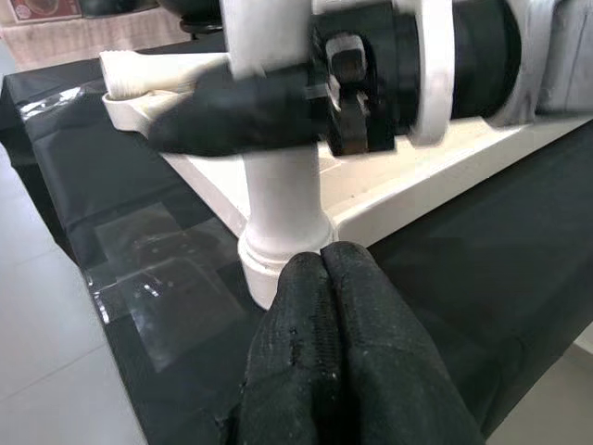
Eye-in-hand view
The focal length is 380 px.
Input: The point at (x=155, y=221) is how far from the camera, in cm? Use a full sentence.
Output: The point at (x=155, y=221) sits 26.7 centimetres from the camera.
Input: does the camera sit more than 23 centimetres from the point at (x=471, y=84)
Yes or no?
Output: No.
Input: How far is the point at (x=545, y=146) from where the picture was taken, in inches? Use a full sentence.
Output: The z-distance from the camera to the point at (x=545, y=146) is 12.9 inches.
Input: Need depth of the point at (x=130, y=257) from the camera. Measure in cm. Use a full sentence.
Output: Seen from the camera, the point at (x=130, y=257) lies at a depth of 23.8 centimetres.
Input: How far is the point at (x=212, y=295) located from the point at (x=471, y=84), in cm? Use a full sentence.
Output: distance from the point at (x=212, y=295) to the point at (x=471, y=84) is roughly 16.3 centimetres
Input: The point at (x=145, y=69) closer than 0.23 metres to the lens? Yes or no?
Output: No.
